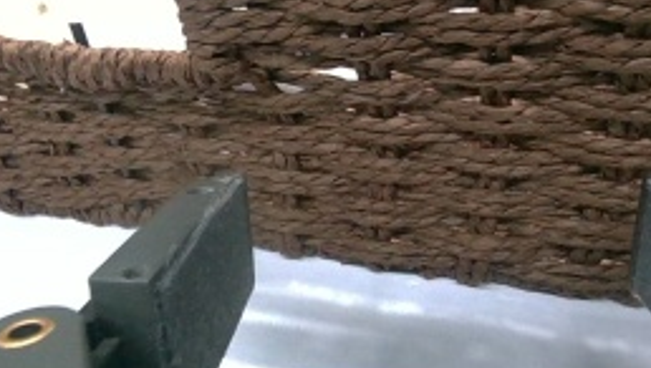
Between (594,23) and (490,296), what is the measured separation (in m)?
0.077

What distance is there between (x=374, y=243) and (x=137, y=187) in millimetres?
74

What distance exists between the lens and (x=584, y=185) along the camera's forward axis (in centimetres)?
12.0

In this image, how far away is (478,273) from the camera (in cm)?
14.4

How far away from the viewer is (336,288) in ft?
0.503

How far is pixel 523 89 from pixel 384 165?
40mm

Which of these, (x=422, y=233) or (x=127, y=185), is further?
(x=127, y=185)

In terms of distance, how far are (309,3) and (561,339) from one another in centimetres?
9.9

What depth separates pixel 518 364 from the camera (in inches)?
4.98

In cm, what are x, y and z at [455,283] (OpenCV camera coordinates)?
(3.6, 2.8, 14.9)

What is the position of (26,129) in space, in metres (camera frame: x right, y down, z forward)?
(-0.087, -0.016, 0.174)

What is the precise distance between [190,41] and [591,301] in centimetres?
11.9

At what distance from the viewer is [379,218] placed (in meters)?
0.146

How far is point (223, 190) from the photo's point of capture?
0.094 m

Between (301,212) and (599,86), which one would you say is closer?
(599,86)

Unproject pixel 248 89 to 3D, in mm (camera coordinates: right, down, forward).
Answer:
(-18, -23, 138)

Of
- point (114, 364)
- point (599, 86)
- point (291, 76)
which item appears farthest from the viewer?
point (291, 76)

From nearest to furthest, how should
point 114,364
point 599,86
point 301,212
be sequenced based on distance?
point 114,364 < point 599,86 < point 301,212

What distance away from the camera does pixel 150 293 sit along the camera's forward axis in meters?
0.069

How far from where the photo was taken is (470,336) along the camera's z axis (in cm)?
13.5

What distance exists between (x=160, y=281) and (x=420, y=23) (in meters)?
0.070

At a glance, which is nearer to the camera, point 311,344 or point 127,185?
point 311,344

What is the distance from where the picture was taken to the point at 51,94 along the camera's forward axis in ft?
0.534
